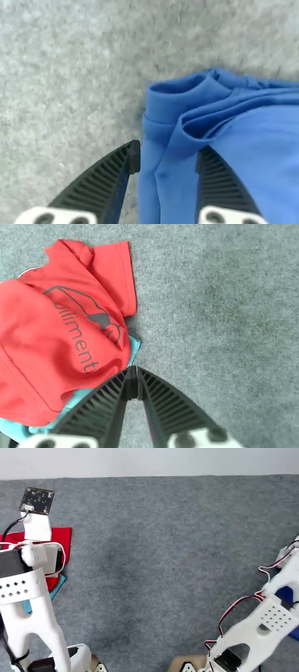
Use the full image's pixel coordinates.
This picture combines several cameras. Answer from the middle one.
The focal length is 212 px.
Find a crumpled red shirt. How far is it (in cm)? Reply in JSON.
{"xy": [60, 336], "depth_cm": 20.4}
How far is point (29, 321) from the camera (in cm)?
20.2
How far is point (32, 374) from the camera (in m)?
0.191
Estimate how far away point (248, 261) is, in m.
0.251
